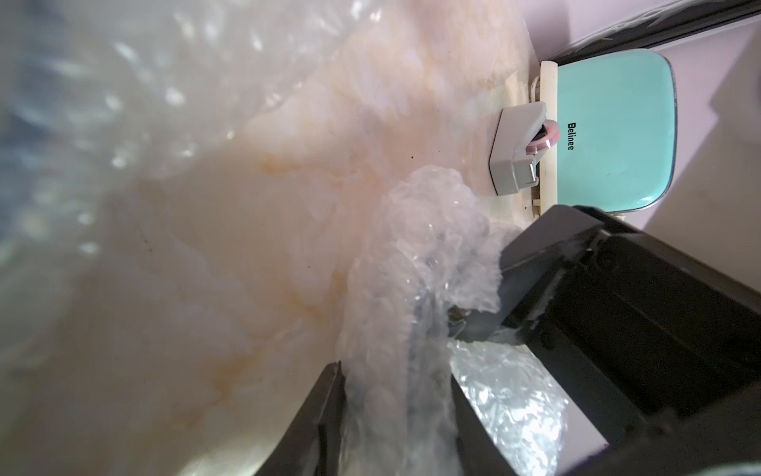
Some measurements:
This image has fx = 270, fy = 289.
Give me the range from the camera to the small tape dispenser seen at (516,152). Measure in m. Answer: Its depth is about 0.301m.
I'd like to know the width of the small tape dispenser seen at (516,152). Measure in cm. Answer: I'd say 6.5cm.
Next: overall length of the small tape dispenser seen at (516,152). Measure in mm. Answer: Looks like 115mm.
